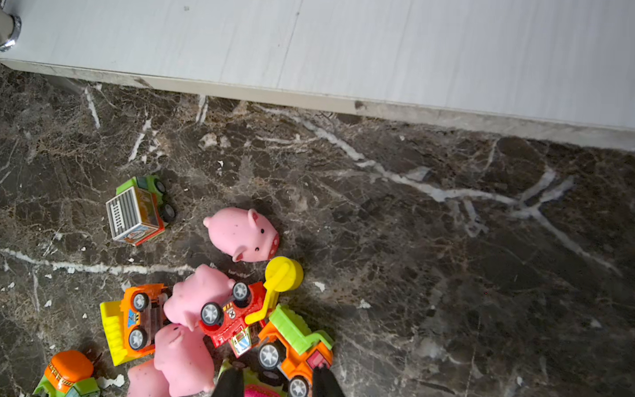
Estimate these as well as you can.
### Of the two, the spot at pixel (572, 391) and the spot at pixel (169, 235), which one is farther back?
spot at pixel (169, 235)

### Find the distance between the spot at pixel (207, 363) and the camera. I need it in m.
0.181

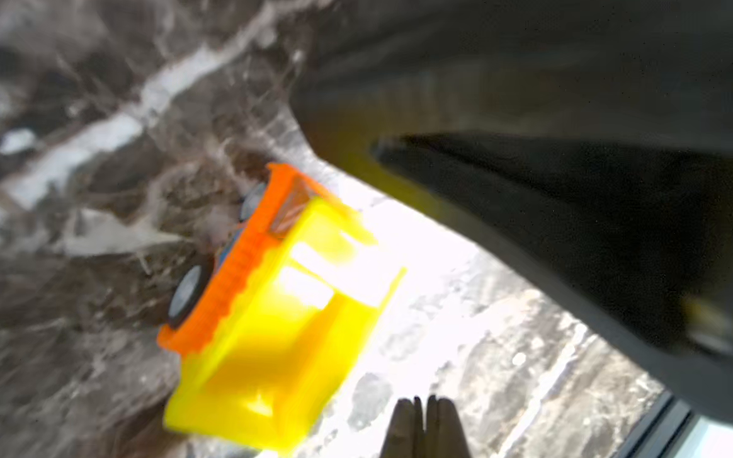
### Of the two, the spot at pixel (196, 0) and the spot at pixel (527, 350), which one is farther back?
spot at pixel (527, 350)

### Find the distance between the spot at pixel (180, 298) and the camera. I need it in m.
0.101

